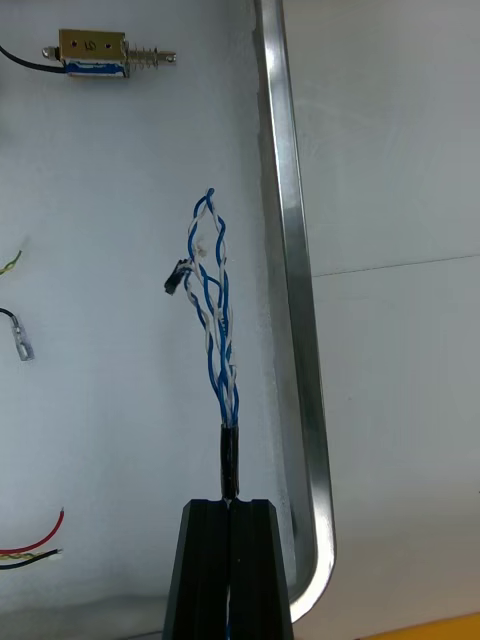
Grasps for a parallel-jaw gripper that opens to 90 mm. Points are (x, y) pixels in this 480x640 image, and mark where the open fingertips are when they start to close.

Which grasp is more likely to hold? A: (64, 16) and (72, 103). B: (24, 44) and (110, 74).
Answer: A

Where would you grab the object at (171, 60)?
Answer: [[110, 26], [112, 98]]

